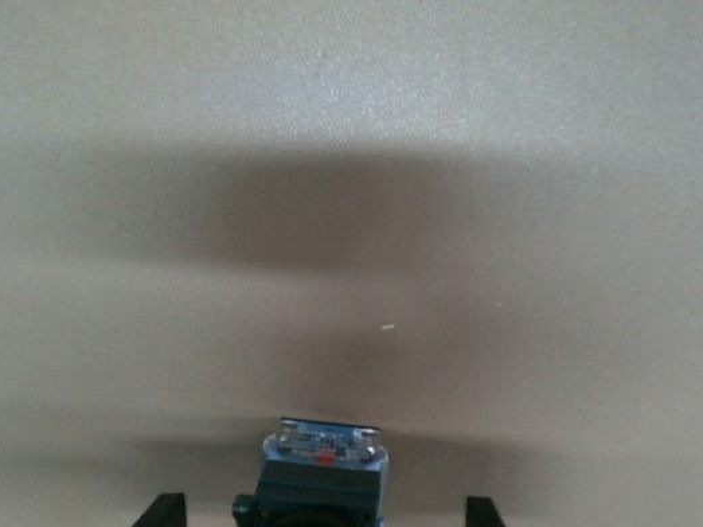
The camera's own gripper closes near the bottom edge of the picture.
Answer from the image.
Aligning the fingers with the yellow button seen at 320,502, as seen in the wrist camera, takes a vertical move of 19 millimeters up.
